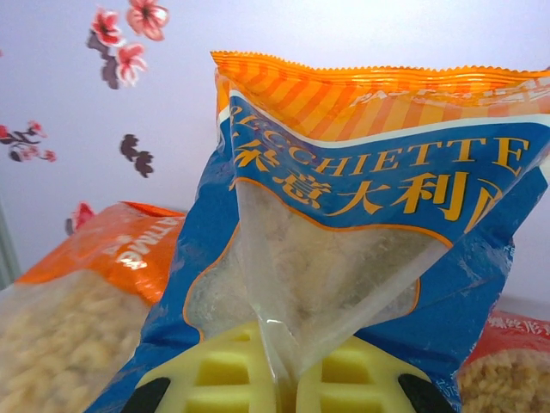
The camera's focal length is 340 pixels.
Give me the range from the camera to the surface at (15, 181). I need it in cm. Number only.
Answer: 57.9
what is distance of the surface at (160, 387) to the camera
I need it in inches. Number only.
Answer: 2.4
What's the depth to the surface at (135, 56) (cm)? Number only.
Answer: 43.5
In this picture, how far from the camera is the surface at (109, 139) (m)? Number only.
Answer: 0.497
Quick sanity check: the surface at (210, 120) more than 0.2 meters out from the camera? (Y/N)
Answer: Y
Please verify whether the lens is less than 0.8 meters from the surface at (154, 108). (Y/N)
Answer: Y
